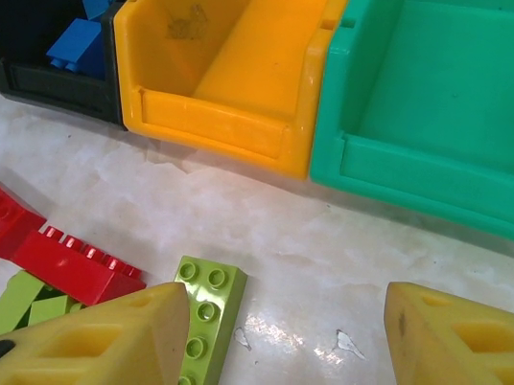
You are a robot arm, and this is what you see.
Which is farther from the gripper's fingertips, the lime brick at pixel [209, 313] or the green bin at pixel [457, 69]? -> The green bin.
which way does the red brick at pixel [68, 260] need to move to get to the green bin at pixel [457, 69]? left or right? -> Right.
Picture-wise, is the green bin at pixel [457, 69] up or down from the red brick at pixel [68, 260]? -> Up.
